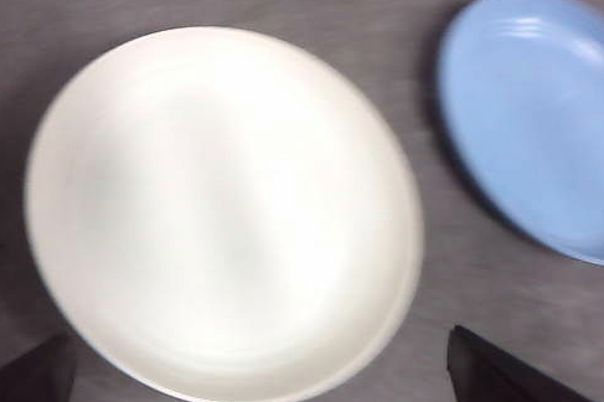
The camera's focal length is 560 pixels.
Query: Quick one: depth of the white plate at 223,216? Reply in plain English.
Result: Roughly 0.308 metres.
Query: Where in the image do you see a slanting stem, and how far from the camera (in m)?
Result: I don't see a slanting stem.
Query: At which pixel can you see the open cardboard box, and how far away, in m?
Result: No open cardboard box in view, so I can't say.
